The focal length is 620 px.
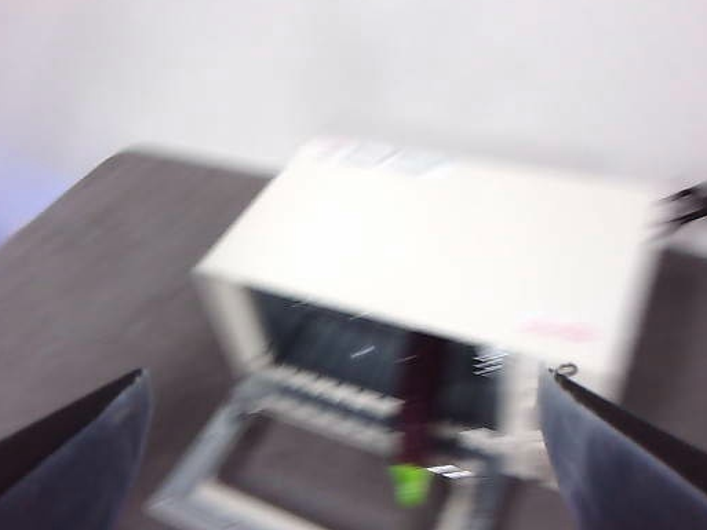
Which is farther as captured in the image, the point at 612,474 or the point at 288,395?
the point at 288,395

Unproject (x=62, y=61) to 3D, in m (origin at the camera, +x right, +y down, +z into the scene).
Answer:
(-0.496, -0.348, 1.061)

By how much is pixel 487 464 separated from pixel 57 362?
52.8 centimetres

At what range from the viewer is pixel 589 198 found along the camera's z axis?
55.6 cm

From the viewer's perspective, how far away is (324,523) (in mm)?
586

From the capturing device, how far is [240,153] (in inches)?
40.32

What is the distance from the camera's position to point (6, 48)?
1103 millimetres

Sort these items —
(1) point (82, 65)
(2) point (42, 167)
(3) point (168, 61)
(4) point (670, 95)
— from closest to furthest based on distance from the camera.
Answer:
(4) point (670, 95), (3) point (168, 61), (1) point (82, 65), (2) point (42, 167)

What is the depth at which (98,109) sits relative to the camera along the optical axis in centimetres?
110.7

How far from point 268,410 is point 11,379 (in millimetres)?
331

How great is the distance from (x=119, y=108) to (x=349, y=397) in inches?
28.82

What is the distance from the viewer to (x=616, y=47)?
652mm

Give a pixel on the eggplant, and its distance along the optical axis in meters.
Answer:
[418,412], 0.534 meters

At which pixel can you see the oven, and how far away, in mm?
(449,247), 536 mm

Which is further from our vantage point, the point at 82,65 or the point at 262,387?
the point at 82,65

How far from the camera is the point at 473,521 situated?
0.570m

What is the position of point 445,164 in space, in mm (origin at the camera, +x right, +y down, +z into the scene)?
(93, -101, 624)

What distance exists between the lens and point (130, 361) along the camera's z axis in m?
0.757

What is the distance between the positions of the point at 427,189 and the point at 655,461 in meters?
0.519
